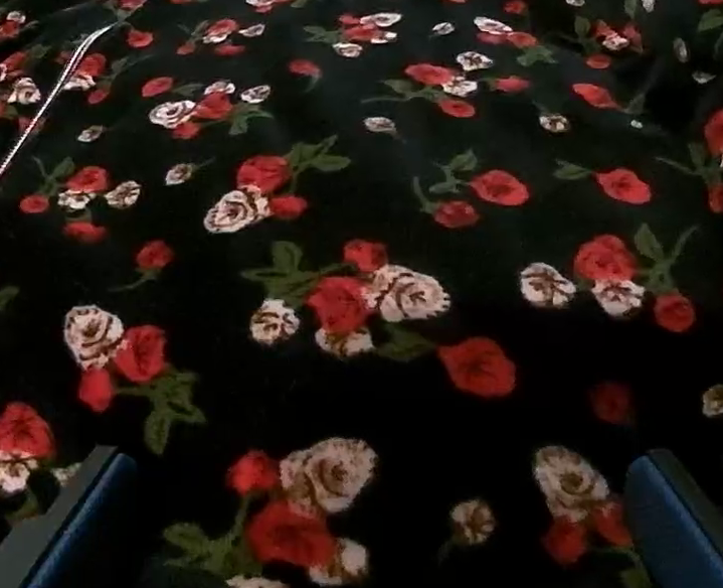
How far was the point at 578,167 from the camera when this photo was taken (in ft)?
0.514

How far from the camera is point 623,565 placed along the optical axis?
0.322 feet

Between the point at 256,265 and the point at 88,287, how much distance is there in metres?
0.042

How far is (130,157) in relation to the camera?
172mm

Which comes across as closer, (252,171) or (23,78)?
(252,171)

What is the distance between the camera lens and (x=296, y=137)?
169 millimetres

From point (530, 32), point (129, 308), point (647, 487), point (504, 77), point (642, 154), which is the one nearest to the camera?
point (647, 487)

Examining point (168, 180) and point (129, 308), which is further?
point (168, 180)

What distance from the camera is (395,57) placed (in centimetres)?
19.5

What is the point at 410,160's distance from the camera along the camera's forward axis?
0.524ft

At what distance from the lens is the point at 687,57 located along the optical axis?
0.514 ft

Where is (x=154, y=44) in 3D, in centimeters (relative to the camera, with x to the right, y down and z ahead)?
(-8.3, -9.8, 22.2)

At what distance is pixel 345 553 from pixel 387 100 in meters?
0.129

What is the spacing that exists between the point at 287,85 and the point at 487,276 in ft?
0.320

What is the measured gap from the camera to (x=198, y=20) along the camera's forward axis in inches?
9.17

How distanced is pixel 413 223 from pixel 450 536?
2.88 inches

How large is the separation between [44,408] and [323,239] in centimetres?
7.4

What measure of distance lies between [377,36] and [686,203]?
0.401 ft

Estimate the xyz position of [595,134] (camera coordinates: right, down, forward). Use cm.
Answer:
(6.7, -4.6, 16.4)

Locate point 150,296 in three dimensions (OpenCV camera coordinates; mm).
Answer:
(-49, 1, 137)

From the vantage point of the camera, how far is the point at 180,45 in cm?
21.9

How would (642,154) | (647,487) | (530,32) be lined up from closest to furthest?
(647,487) < (642,154) < (530,32)

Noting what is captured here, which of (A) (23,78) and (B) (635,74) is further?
(A) (23,78)
